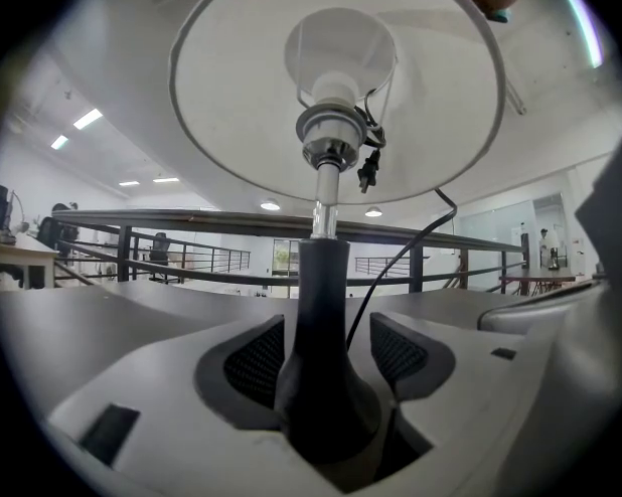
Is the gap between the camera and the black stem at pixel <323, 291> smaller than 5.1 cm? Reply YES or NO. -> NO
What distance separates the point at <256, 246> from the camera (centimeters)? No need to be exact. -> 556
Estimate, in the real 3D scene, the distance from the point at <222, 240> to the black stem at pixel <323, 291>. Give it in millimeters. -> 5135
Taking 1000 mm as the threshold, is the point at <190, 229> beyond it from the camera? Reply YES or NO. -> NO
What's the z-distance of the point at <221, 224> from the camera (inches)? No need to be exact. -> 19
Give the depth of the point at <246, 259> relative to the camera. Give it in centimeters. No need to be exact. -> 540
